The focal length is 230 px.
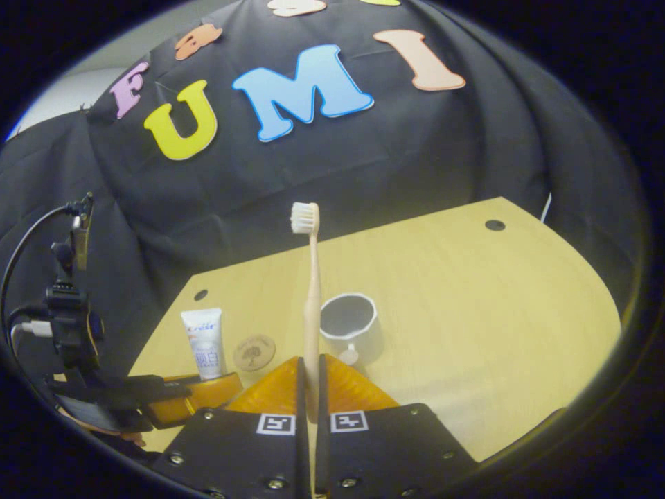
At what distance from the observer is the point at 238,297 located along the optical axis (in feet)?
1.72

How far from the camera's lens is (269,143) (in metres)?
0.58

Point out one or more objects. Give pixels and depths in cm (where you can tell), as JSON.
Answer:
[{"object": "cup", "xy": [350, 322], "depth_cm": 32.4}, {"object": "tube", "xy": [204, 343]}, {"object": "coaster", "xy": [254, 351], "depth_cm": 35.6}, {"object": "pale toothbrush", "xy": [312, 292]}]

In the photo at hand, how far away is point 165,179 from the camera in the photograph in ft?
2.07

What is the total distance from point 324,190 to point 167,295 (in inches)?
31.31

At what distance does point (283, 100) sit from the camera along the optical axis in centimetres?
50.0

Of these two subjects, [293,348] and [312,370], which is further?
[293,348]

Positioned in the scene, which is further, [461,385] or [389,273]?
[389,273]

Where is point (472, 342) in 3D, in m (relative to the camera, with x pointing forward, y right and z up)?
(0.254, 0.210, -0.149)

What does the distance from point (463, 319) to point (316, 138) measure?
599mm

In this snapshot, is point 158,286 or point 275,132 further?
point 158,286

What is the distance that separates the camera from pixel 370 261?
506 mm

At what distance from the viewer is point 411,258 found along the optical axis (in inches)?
18.43

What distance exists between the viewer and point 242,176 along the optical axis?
2.091 ft

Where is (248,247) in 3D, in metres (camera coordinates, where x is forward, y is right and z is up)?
(0.763, -0.301, 0.008)

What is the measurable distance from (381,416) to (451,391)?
23.5cm

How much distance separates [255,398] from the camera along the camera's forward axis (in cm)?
8.0

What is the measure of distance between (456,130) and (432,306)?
21.51 inches
